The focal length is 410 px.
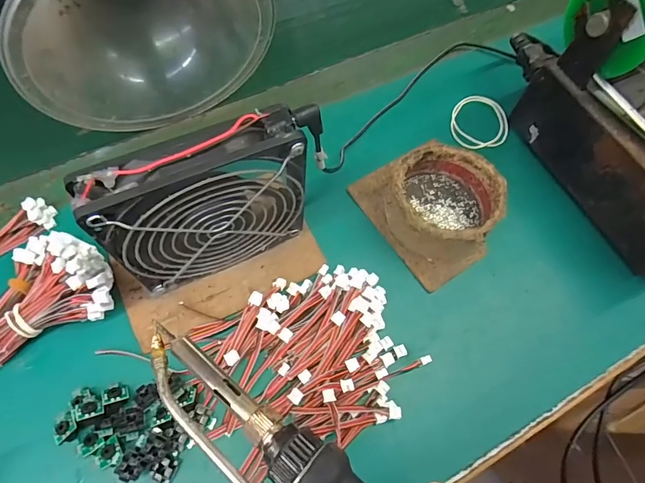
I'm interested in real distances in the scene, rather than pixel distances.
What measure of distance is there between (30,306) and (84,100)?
0.155 meters

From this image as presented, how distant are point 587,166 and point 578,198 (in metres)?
0.030

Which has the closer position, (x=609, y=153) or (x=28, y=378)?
(x=28, y=378)

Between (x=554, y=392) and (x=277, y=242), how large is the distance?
0.227 meters

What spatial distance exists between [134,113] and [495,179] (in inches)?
11.57

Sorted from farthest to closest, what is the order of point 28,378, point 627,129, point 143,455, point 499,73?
point 499,73
point 627,129
point 28,378
point 143,455

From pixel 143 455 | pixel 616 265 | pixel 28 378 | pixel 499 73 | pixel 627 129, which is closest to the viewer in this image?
pixel 143 455

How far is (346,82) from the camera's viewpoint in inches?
15.45

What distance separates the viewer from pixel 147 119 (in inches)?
13.73

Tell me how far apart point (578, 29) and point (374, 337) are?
270 mm

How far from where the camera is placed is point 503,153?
36.8cm

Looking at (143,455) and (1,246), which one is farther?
(1,246)

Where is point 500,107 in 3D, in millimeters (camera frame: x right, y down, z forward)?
(170, -128, 389)

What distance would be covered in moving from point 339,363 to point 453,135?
0.236 meters

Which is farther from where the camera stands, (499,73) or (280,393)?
(499,73)

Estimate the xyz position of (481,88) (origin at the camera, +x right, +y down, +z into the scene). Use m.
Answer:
(0.158, -0.152, 0.405)

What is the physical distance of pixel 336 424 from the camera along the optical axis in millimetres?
257

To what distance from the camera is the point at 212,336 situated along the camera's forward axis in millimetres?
284

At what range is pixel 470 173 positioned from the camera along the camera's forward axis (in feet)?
1.103

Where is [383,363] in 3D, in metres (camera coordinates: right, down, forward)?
(0.041, 0.082, 0.275)

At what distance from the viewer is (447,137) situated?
377mm

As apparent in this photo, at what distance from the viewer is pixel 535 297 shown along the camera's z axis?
31.4 cm

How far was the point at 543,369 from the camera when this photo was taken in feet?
0.966
